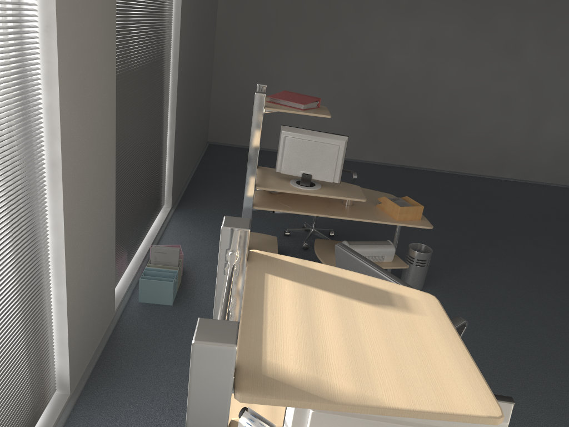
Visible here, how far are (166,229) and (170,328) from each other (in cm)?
163

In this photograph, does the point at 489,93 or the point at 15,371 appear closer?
the point at 15,371

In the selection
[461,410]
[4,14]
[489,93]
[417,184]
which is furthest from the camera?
[489,93]

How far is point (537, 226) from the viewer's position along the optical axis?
20.9 feet

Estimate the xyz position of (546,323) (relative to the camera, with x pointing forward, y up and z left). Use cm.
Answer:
(411, -91, -218)

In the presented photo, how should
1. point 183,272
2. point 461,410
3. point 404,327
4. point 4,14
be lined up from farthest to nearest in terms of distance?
point 183,272
point 4,14
point 404,327
point 461,410

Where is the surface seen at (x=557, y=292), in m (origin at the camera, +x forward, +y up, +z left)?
(4.68, -0.75, -2.59)

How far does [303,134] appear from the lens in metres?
3.71

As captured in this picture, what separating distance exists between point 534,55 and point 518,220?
9.72ft

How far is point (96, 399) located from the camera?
270cm

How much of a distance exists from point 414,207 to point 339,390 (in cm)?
311

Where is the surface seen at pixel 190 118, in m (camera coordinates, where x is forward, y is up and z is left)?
(5.93, 1.14, 1.13)

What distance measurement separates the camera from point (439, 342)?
1031 mm

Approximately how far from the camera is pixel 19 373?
7.03 ft

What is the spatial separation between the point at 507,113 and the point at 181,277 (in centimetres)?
643

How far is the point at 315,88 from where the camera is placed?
785 centimetres

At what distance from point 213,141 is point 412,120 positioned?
3294mm

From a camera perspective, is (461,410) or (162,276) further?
(162,276)

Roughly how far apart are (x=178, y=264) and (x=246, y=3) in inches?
198

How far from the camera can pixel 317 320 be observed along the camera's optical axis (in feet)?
3.44

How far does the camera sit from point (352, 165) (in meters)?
7.99

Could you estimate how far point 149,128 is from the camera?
4.09 metres
